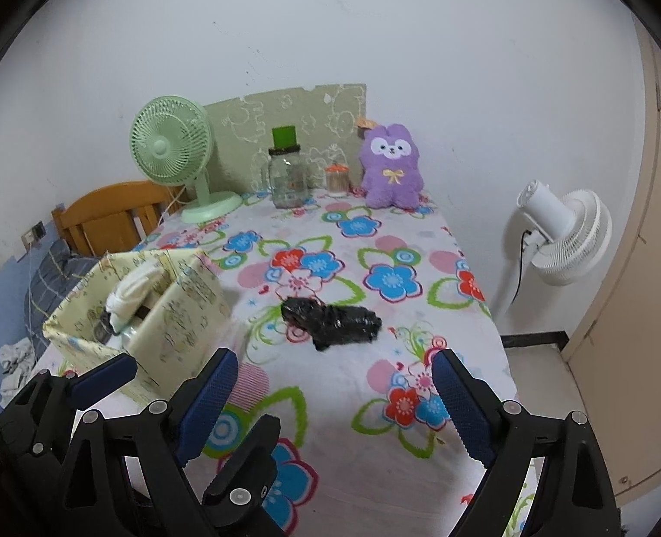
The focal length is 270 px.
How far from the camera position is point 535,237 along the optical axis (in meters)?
0.539

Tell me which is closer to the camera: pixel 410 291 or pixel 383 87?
pixel 410 291

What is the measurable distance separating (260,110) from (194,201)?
0.311 metres

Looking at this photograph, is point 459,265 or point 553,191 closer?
point 459,265

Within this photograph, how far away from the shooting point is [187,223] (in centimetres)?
60.5

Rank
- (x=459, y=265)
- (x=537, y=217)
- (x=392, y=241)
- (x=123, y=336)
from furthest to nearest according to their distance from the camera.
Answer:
(x=537, y=217)
(x=392, y=241)
(x=459, y=265)
(x=123, y=336)

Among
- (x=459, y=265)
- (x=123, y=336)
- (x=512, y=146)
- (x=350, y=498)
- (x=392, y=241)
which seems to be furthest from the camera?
(x=512, y=146)

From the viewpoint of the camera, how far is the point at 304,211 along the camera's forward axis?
58.3 cm

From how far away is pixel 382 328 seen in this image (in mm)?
292

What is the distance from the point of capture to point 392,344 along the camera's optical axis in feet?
0.894

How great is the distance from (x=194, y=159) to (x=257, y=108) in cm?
24.0

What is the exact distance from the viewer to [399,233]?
472 millimetres

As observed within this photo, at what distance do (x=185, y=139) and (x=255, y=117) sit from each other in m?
0.237

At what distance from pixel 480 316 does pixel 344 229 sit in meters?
0.292

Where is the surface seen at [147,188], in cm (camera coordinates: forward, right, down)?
(70.5, -60.8, -27.4)

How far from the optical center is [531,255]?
0.570 meters

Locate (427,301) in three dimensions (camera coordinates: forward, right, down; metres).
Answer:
(0.322, 0.123, 0.041)

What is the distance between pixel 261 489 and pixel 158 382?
0.173 metres

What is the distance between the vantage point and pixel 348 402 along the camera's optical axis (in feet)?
0.723

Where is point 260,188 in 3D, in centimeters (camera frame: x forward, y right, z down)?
(73.1, -20.2, -23.2)

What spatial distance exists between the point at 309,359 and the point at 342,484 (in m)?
0.133

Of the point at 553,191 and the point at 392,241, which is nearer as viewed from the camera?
the point at 392,241

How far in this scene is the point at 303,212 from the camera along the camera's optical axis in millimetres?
578
